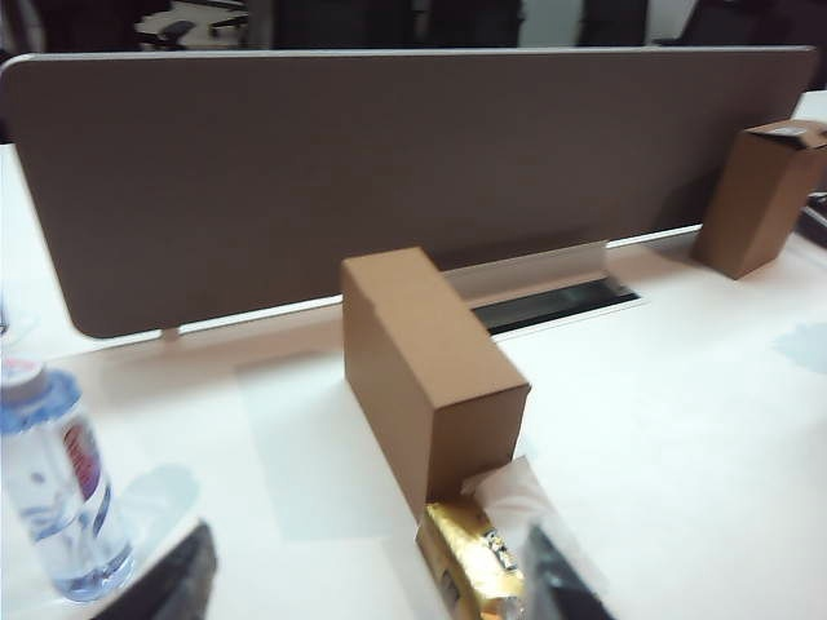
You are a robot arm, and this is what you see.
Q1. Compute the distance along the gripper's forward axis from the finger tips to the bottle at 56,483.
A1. 22.8 cm

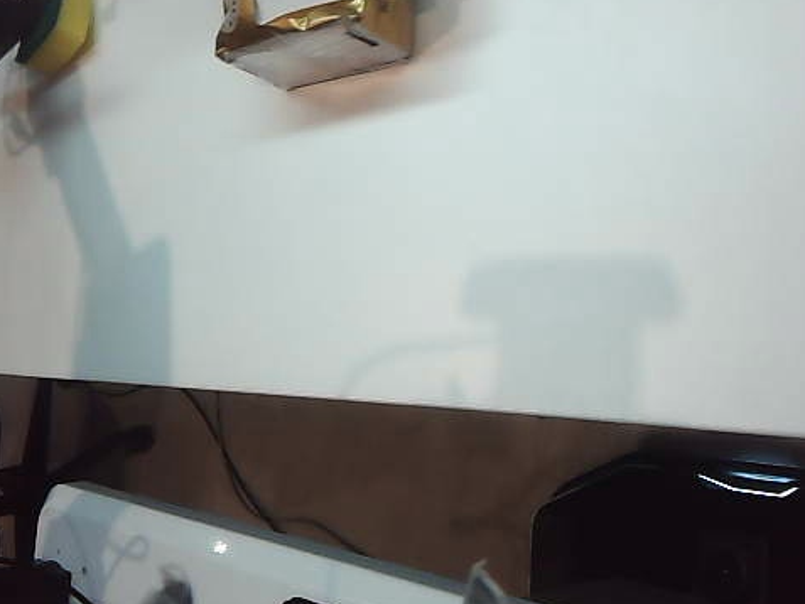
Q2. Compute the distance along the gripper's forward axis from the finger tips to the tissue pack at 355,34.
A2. 31.6 cm

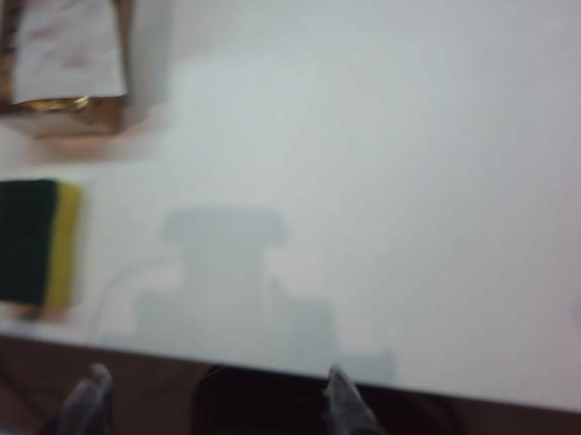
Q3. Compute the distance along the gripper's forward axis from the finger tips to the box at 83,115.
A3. 26.4 cm

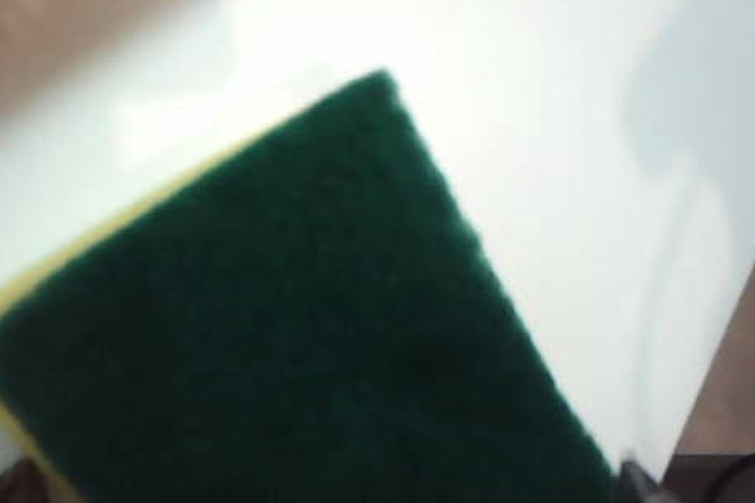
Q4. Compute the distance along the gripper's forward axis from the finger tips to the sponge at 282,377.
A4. 2.6 cm

